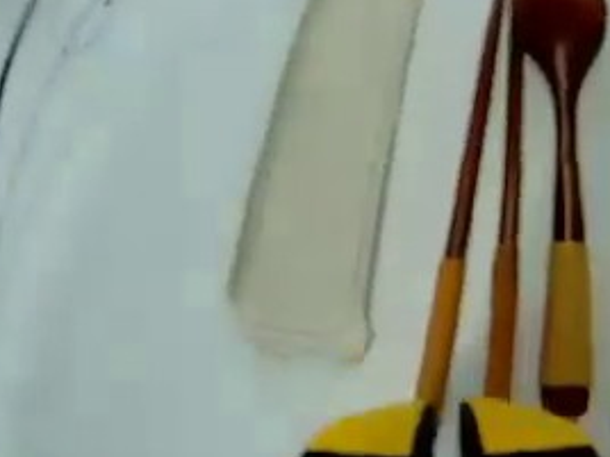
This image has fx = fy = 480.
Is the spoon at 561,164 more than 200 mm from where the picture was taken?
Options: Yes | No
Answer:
No
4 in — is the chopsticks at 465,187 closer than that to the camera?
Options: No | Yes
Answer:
No
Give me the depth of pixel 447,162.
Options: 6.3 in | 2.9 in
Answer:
6.3 in
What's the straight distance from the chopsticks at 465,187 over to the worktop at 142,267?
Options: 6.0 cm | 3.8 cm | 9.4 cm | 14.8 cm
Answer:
14.8 cm
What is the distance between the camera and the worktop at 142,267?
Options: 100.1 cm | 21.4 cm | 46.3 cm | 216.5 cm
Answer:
21.4 cm
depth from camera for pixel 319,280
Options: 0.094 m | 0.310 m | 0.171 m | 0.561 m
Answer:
0.171 m
